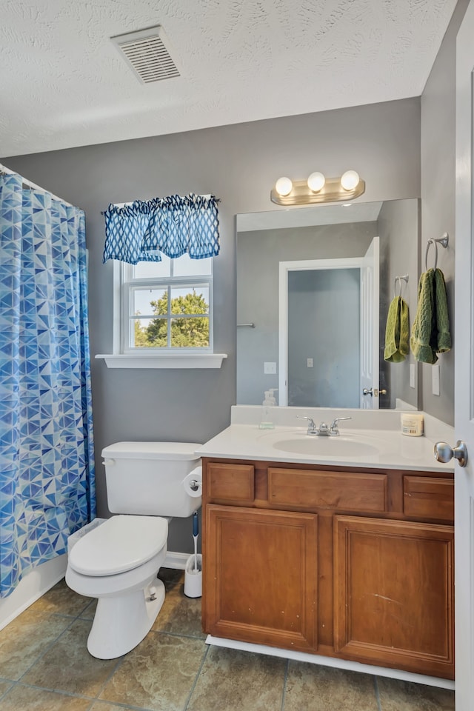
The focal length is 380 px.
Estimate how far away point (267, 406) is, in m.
2.006
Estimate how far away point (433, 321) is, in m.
1.479
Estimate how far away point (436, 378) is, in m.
1.600
